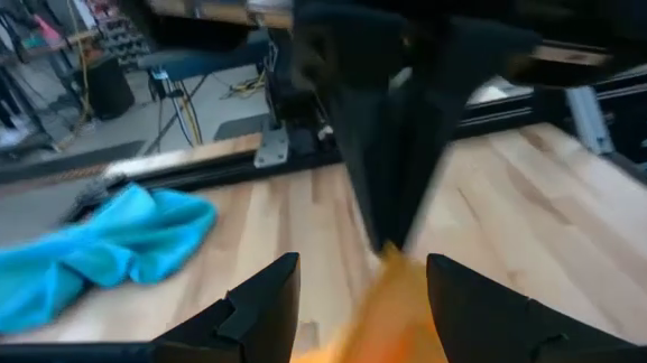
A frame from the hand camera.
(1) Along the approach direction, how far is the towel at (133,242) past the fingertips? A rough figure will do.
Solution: I'd say 0.30 m.
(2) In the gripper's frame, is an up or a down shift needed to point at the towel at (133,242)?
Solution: It's down.
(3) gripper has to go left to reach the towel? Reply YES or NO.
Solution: YES
